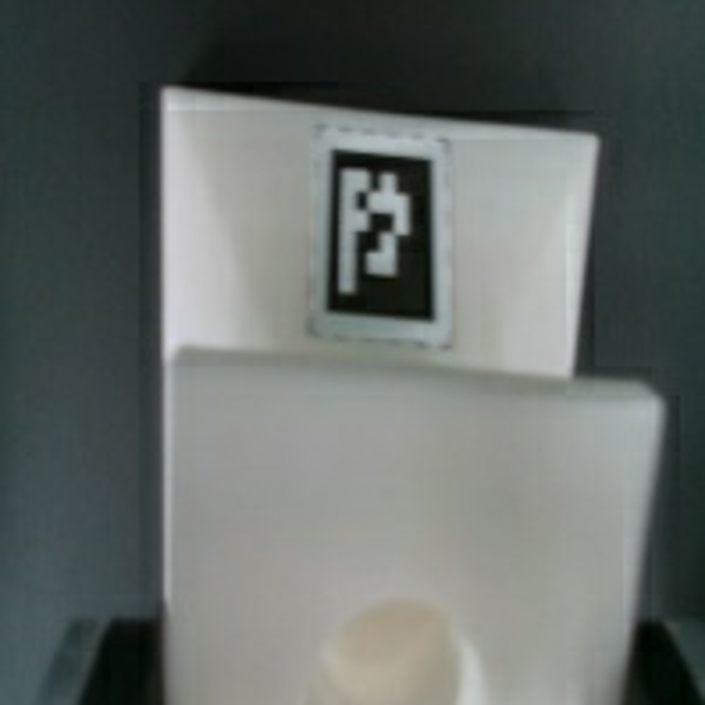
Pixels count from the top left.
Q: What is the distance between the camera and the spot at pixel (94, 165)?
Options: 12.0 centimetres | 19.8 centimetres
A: 12.0 centimetres
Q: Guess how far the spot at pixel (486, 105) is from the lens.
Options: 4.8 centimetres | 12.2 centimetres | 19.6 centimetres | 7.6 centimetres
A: 12.2 centimetres
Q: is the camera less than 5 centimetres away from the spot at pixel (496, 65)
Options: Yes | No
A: No
